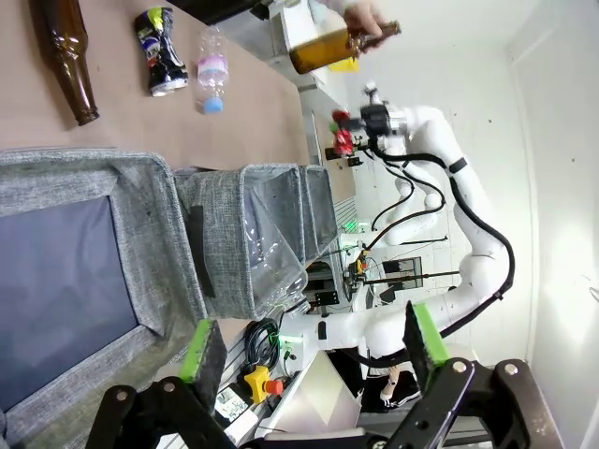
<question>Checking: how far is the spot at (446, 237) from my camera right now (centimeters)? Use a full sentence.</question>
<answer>The distance between the lens and the spot at (446, 237) is 298 cm.</answer>
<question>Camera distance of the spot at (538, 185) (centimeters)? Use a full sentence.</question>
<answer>From where the picture was taken, the spot at (538, 185) is about 263 cm away.</answer>
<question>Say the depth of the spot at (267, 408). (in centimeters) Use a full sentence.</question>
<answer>From where the picture was taken, the spot at (267, 408) is about 87 cm away.</answer>
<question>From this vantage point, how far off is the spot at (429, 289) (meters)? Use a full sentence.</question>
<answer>The camera sees the spot at (429, 289) at a depth of 3.08 m.</answer>
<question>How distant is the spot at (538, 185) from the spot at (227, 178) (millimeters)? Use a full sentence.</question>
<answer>From the spot at (227, 178) to the spot at (538, 185) it is 3242 mm.</answer>
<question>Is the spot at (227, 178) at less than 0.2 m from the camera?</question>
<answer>No.</answer>
